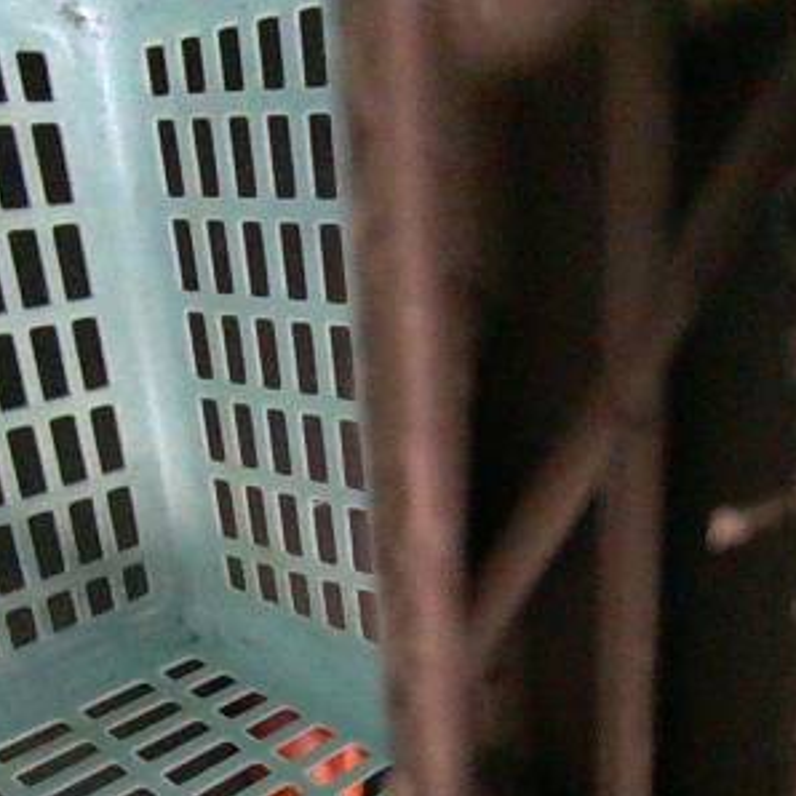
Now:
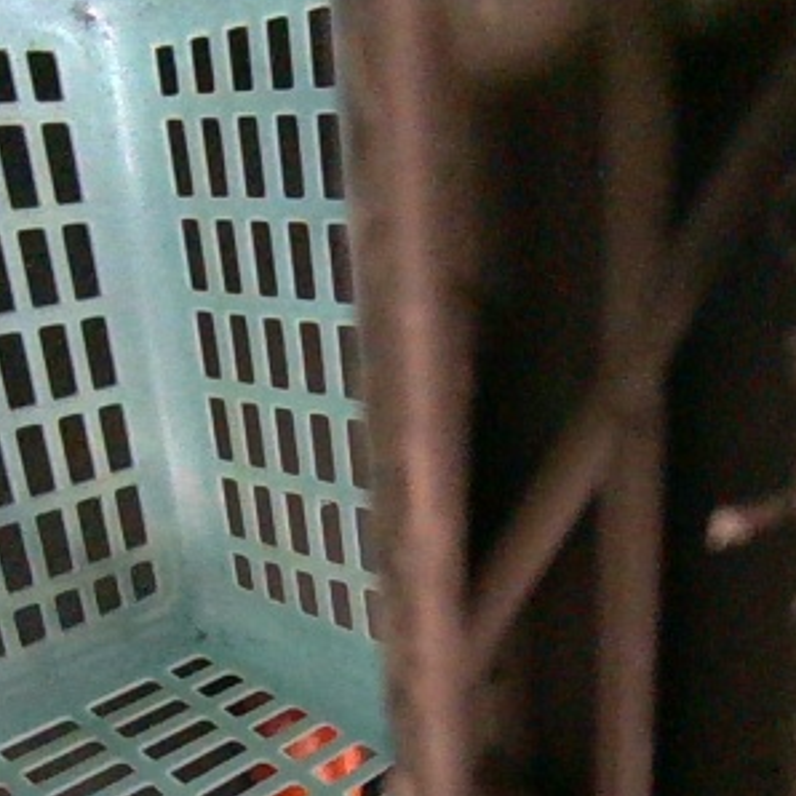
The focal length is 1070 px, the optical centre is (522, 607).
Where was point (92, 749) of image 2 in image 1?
[84, 751]
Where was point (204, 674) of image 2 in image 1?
[197, 675]
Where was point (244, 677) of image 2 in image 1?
[237, 678]
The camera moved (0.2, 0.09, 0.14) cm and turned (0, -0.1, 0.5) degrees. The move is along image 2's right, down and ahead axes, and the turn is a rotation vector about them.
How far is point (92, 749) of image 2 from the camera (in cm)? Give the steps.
Same point in image 1: (84, 751)
Lens distortion: small
Without the rotation = (84, 751) rotated by (0, 0.1, -0.5) degrees = (87, 755)
Disparity in y = 755 − 749 = 6 px, too small to triangulate
Estimated depth ≈ 31.3 cm
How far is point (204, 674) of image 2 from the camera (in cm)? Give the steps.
Same point in image 1: (197, 675)
Lens distortion: small
Without the rotation = (197, 675) rotated by (0, 0.1, -0.5) degrees = (200, 678)
Disparity in x = 200 − 204 = -4 px, too small to triangulate
Estimated depth ≈ 34.7 cm
